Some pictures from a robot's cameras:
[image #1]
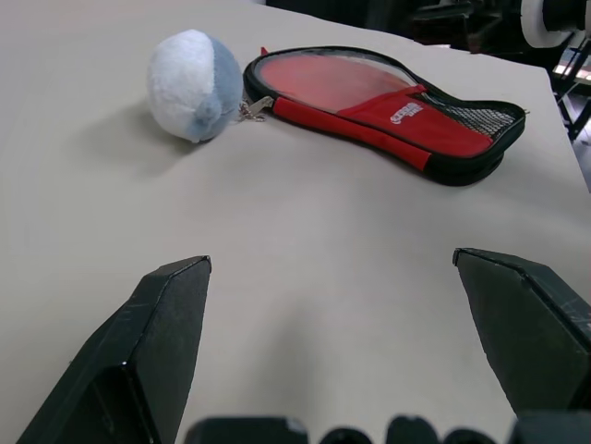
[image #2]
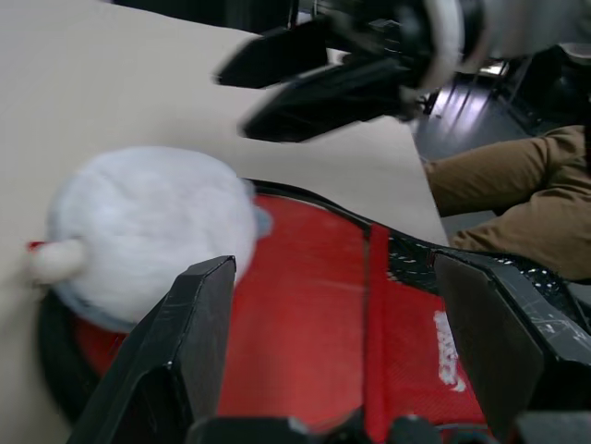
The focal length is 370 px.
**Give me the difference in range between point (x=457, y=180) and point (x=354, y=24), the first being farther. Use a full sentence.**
Taking point (x=354, y=24) as the reference, point (x=457, y=180) is farther away by 72.2 cm.

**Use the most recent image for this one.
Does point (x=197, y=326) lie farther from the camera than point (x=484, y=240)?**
No

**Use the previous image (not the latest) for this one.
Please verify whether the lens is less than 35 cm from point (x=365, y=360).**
Yes

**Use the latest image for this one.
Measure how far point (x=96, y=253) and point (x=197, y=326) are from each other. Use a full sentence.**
Taking depth into account, point (x=96, y=253) and point (x=197, y=326) are 8.0 cm apart.

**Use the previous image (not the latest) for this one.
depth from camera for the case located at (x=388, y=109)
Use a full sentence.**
Seen from the camera, the case located at (x=388, y=109) lies at a depth of 30.8 cm.

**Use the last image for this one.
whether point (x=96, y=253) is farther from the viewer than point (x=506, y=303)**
Yes

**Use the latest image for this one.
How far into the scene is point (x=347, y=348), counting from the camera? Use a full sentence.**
The z-distance from the camera to point (x=347, y=348) is 18.2 cm.

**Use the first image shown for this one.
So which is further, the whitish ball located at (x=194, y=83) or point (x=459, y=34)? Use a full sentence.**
Comparing how far the whitish ball located at (x=194, y=83) and point (x=459, y=34) are from the camera, the farther is point (x=459, y=34).

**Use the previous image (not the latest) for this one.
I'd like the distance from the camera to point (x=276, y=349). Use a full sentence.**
Point (x=276, y=349) appears at a camera distance of 15.6 cm.

